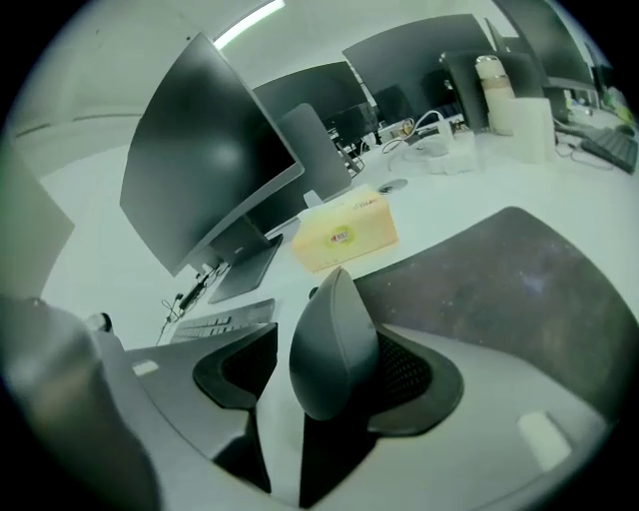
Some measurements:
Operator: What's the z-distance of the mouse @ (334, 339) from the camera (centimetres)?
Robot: 6.2
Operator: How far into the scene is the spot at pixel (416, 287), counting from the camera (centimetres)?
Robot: 11.1
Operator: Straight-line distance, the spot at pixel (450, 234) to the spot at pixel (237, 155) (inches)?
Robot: 11.3
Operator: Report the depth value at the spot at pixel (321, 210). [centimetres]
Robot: 20.4
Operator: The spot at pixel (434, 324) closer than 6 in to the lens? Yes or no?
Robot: yes
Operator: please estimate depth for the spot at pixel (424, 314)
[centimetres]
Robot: 9.2
